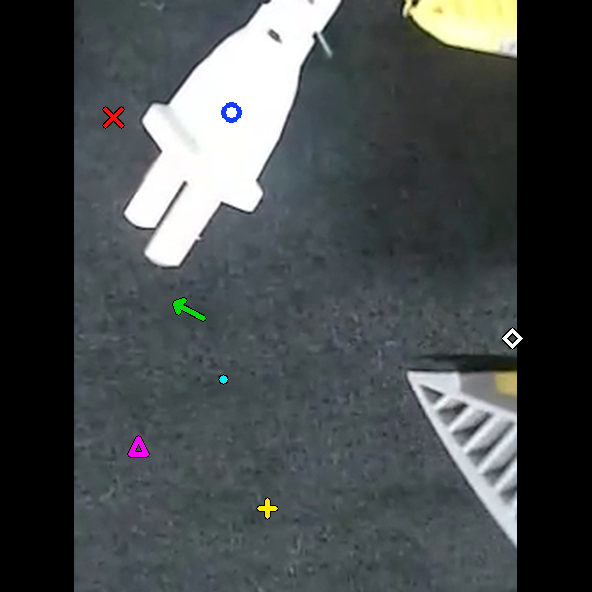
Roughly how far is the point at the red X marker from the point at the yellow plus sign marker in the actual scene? 8.2 centimeters
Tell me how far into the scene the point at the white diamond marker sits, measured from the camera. 14.5 centimeters
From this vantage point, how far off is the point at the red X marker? 14.4 centimeters
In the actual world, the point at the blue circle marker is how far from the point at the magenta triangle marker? 7.4 centimeters
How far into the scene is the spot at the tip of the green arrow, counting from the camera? 15.3 centimeters
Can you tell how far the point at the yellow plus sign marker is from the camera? 16.3 centimeters
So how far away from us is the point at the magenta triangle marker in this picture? 16.3 centimeters
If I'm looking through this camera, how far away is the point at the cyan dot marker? 15.6 centimeters
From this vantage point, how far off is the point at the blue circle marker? 12.3 centimeters
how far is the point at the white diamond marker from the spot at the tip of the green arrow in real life 6.3 centimeters
